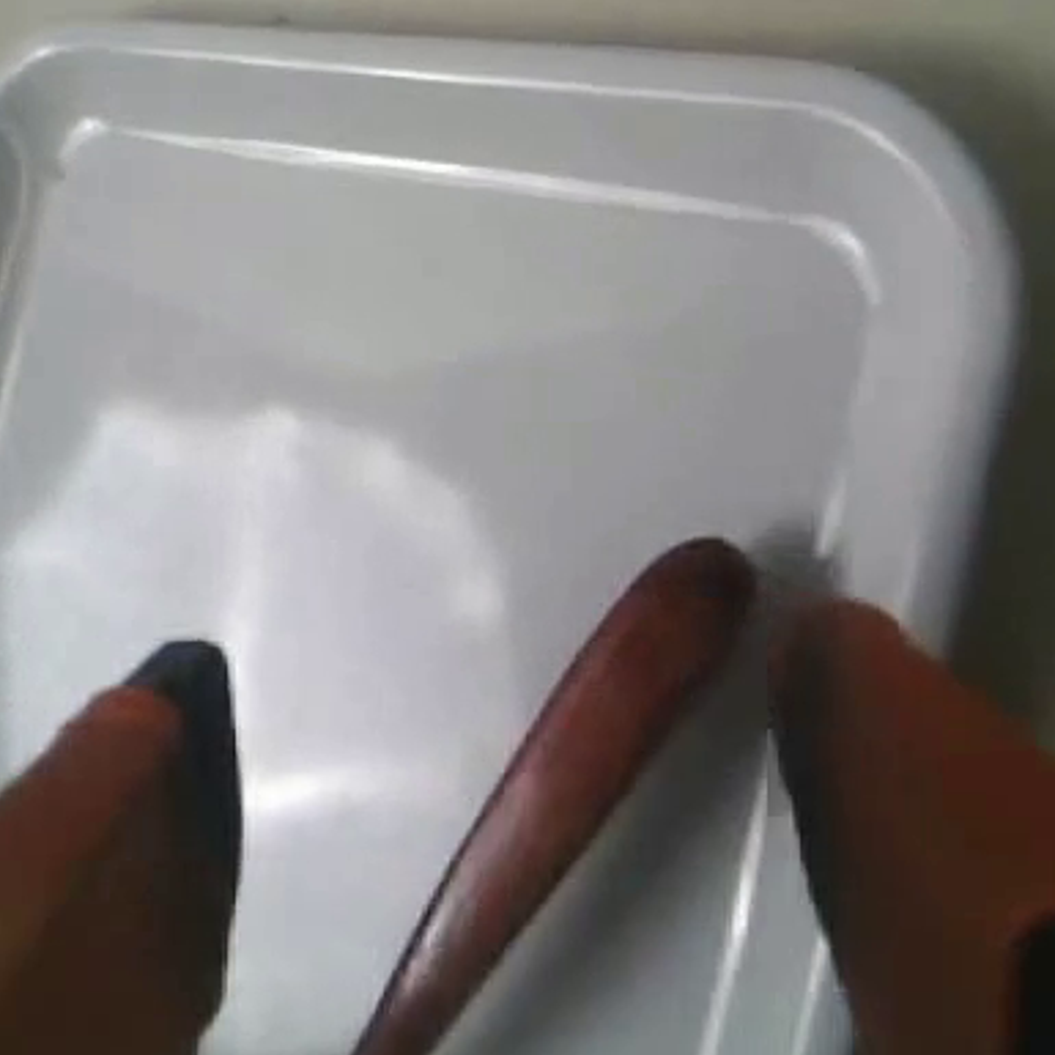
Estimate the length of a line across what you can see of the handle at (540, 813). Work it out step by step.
Actual size ≈ 1.3 cm
Edges: (499, 783), (587, 849)
Apparent size = √((587 - 499)² + (849 - 783)²) = 110 px
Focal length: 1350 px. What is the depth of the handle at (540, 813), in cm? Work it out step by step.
Distance = focal length · actual size / apparent size = 1350 · 1.3 / 110 = 16.0 cm
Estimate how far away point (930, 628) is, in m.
0.145
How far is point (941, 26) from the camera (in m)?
0.156
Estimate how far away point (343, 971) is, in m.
0.191
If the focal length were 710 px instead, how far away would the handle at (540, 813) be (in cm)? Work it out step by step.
Distance = focal length · actual size / apparent size = 710 · 1.3 / 110 = 8.4 cm
